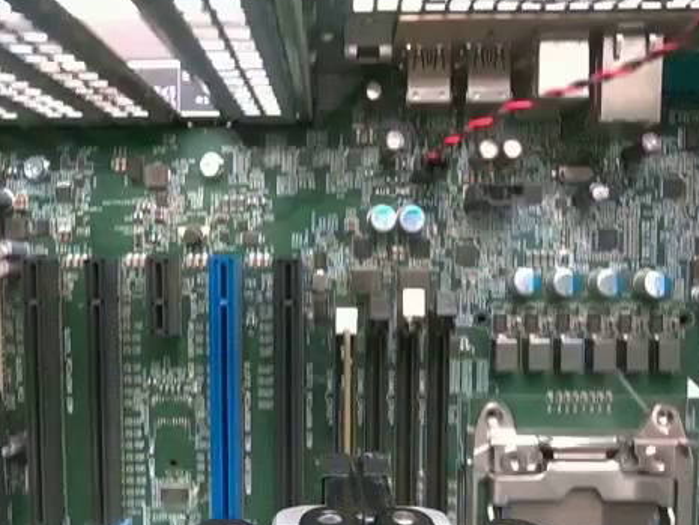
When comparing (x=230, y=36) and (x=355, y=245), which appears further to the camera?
(x=355, y=245)

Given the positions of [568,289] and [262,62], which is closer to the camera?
[262,62]

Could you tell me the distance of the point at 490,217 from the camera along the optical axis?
196 millimetres

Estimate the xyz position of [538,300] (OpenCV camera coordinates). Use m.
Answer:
(0.062, 0.012, 0.196)

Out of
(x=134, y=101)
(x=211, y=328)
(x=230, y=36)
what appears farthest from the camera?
(x=211, y=328)

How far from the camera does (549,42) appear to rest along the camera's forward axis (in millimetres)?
167

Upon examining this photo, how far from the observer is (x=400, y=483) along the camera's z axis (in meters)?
0.193

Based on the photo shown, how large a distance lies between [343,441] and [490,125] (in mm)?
113

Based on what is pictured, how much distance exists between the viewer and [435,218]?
19.6 centimetres

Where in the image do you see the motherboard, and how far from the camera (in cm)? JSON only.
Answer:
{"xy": [190, 203], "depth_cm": 19.4}

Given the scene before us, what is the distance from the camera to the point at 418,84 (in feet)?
0.587

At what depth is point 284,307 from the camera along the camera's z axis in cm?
18.6

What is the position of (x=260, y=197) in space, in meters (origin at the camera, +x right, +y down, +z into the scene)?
(-0.029, -0.021, 0.194)

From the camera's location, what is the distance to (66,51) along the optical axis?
125mm

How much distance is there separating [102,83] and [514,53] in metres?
0.117

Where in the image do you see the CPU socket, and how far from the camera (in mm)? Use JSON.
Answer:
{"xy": [580, 461], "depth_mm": 192}

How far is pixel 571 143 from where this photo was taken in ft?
0.640

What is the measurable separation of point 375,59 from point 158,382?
0.404 feet
